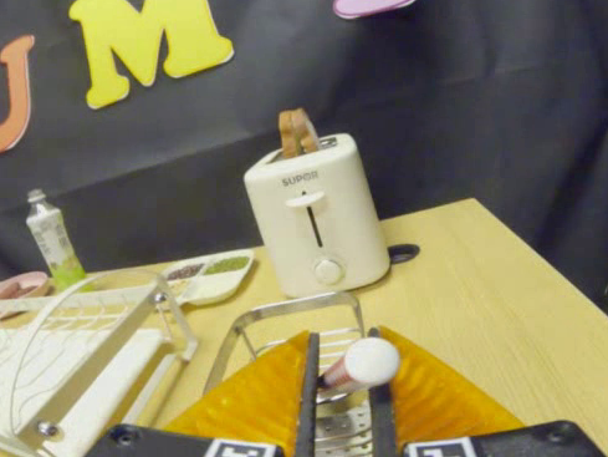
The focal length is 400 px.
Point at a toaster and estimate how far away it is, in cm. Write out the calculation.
Pixel: (311, 197)
Opposite edges: (261, 234), (372, 202)
Size in pixels = √((372 − 261)² + (234 − 202)²) = 116 px
Real size ≈ 11.8 cm
Depth = focal length × real size / size in pixels = 400 × 11.8 / 116 = 40.7 cm
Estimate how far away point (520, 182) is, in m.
0.731
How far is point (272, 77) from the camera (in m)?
0.703
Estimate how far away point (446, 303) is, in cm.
33.1
